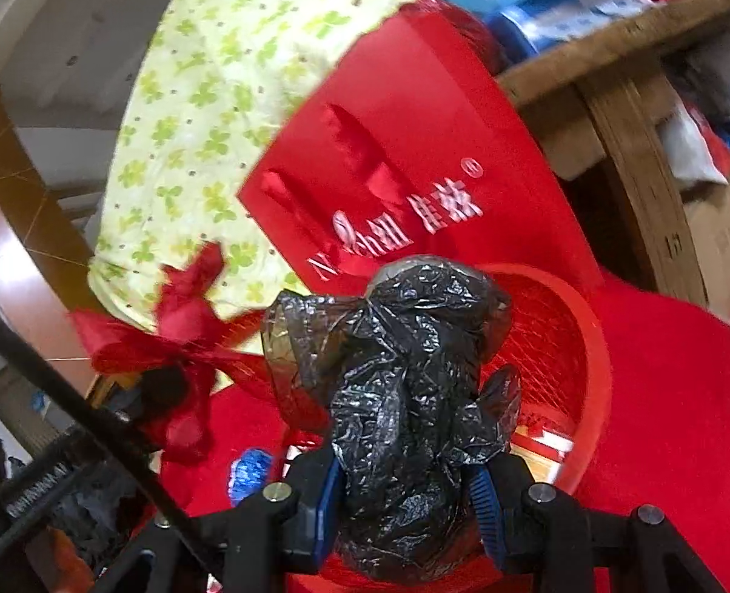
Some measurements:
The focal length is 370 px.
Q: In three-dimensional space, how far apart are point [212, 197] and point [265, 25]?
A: About 59.0 cm apart.
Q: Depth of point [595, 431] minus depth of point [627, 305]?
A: -19.1 cm, approximately.
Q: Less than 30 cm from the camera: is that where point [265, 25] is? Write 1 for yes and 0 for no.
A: 0
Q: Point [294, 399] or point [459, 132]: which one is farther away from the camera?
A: The farther one is point [459, 132].
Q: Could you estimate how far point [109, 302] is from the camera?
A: 122.4 cm, roughly.
